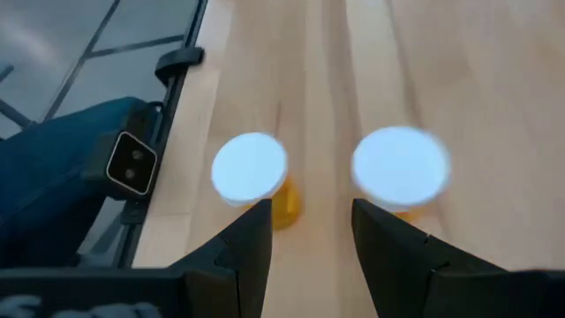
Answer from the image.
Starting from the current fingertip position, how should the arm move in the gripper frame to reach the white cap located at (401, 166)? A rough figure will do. 5 centimeters to the right, 0 centimeters up and 4 centimeters forward, gripper frame.
